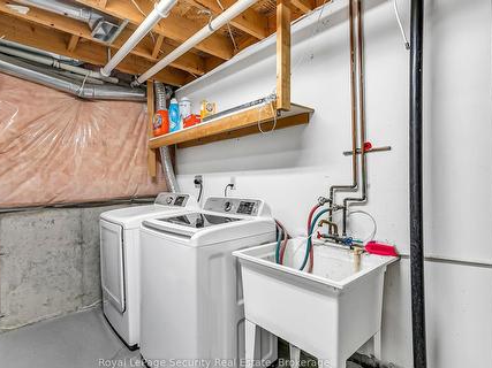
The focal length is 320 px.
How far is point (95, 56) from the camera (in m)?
2.81
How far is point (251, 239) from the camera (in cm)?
209.6
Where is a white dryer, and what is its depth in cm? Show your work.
Location: (129, 261)
Edge pixels: (113, 328), (160, 193)
Size in the image = √((160 - 113)² + (328 - 193)²) = 143 px
True size ≈ 110.5 cm
Depth = focal length · true size / size in the image = 320 · 110.5 / 143 = 247.3 cm
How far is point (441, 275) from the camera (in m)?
1.70
